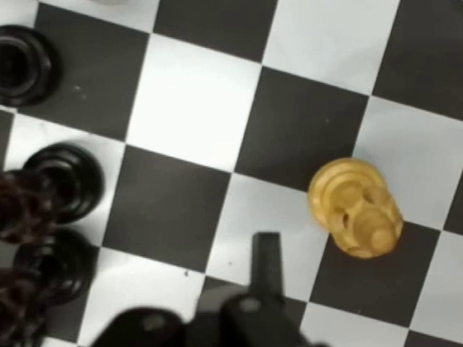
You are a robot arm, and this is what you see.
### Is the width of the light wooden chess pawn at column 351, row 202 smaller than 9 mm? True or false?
false

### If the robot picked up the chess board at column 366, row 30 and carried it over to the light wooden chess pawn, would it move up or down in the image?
down

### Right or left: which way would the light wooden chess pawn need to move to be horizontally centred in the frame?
left

